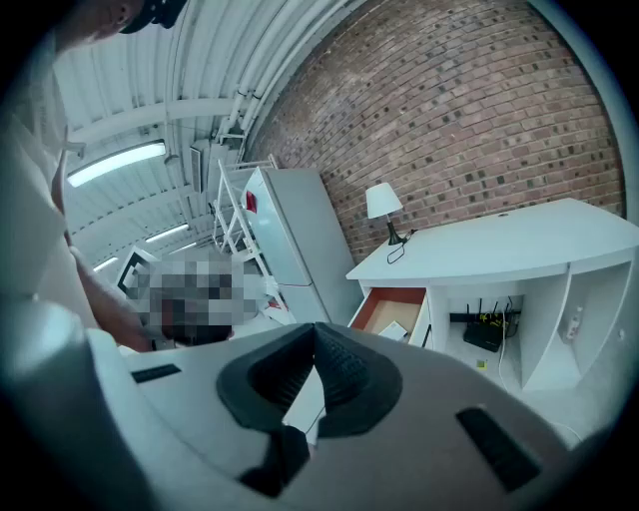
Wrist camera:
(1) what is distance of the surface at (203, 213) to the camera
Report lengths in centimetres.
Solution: 392.9
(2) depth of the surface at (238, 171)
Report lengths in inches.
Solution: 52.1
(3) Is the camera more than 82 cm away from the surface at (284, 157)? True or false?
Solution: True.
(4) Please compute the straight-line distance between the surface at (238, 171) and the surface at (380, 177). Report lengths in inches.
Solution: 52.4
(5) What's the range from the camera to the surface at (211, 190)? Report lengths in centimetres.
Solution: 256.4
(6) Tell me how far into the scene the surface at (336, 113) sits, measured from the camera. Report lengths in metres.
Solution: 0.946
